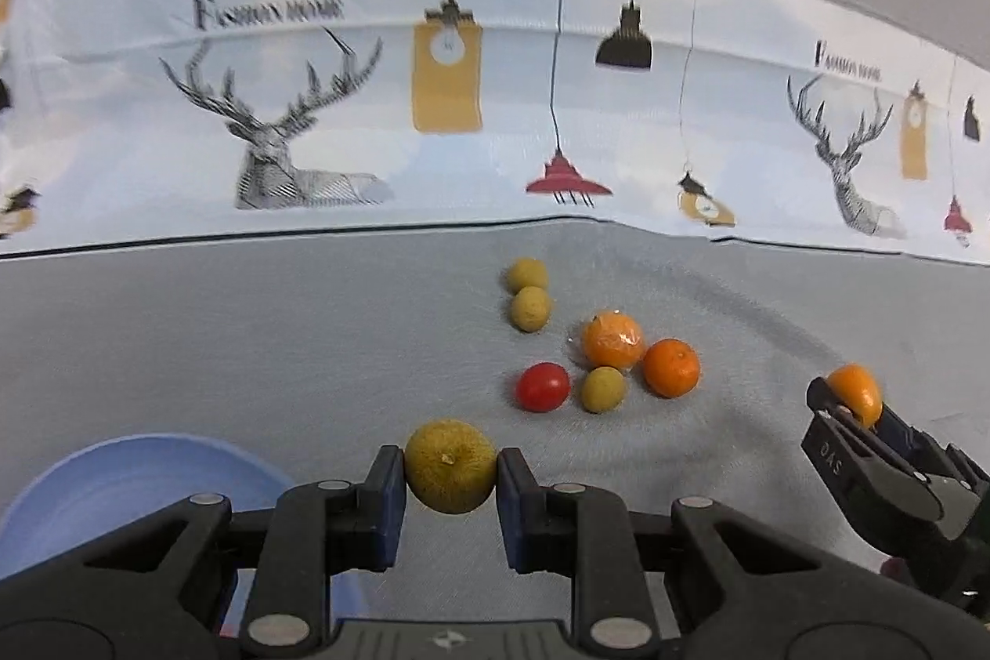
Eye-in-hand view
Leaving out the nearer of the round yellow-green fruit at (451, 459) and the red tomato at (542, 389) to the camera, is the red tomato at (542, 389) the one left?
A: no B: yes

B

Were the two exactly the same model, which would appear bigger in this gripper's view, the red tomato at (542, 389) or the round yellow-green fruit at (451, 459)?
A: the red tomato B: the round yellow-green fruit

B

